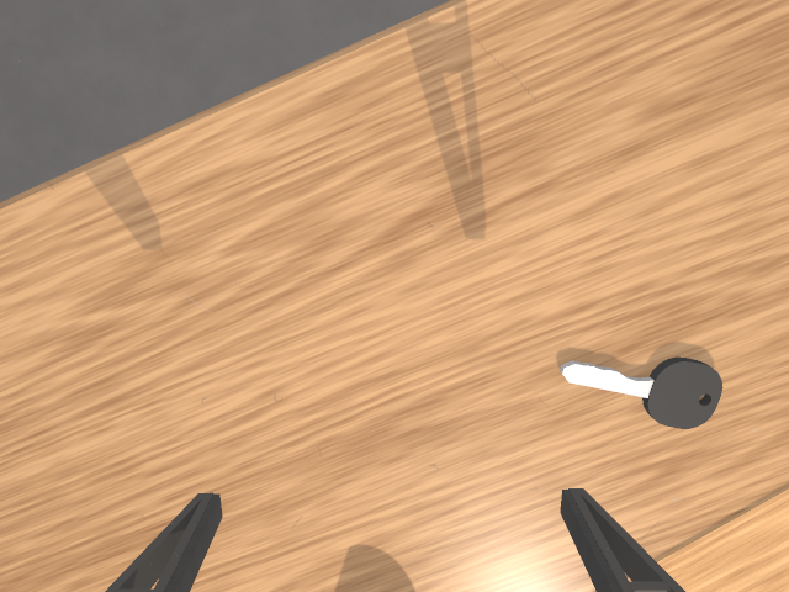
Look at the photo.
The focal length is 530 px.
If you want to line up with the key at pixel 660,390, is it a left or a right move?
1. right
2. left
1.
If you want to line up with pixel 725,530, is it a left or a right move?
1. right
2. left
1.
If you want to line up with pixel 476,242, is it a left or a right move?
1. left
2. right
2.
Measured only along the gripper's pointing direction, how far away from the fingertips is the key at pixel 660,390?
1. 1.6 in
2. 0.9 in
1.
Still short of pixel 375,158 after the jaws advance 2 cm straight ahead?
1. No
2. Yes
2.
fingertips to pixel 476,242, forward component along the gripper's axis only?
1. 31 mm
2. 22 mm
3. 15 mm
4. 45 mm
4.
